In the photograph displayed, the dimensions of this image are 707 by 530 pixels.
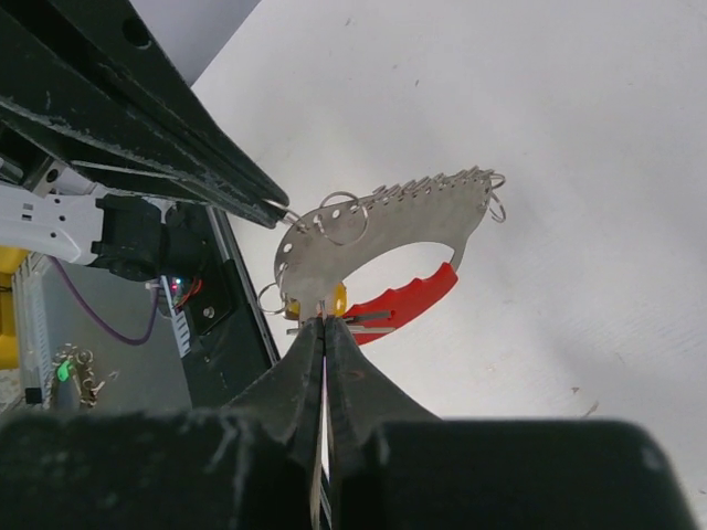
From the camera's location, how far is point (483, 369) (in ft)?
1.242

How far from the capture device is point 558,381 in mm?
347

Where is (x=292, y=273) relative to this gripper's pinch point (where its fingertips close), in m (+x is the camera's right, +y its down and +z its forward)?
(-0.018, -0.015, 0.060)

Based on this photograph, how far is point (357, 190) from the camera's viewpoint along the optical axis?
481 millimetres

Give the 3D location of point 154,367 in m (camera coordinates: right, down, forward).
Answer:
(-0.267, 0.137, 0.623)

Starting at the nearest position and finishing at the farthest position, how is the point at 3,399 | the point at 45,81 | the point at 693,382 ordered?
the point at 45,81 < the point at 693,382 < the point at 3,399

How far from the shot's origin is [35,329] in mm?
849

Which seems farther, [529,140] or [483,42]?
[483,42]

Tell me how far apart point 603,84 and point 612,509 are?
407mm

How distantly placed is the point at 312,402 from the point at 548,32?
0.416 metres

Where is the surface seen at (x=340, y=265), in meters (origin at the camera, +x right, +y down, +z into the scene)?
(-0.006, 0.000, 0.224)

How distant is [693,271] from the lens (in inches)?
12.40

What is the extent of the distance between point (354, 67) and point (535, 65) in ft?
0.634

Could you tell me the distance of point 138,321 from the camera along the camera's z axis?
26.05 inches

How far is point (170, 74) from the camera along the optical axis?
0.153 m

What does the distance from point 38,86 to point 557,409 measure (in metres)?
0.353

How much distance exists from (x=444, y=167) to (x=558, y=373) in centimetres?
19.6

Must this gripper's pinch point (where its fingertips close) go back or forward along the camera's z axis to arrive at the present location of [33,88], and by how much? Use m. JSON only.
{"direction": "back", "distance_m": 0.021}

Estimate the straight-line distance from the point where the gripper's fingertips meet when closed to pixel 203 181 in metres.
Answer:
0.069

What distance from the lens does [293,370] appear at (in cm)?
9.7

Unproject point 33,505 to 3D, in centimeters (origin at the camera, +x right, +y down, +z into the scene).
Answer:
(-2.0, 1.5, 2.8)

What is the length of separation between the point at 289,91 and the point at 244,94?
0.277 ft

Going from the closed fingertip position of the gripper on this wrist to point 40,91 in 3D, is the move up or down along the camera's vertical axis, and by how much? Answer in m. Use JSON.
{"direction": "up", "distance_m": 0.068}

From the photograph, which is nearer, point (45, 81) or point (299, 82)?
point (45, 81)

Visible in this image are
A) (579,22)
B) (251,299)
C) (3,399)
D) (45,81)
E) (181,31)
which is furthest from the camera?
(3,399)

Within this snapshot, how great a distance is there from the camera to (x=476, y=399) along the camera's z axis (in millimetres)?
377

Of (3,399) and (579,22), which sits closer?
(579,22)
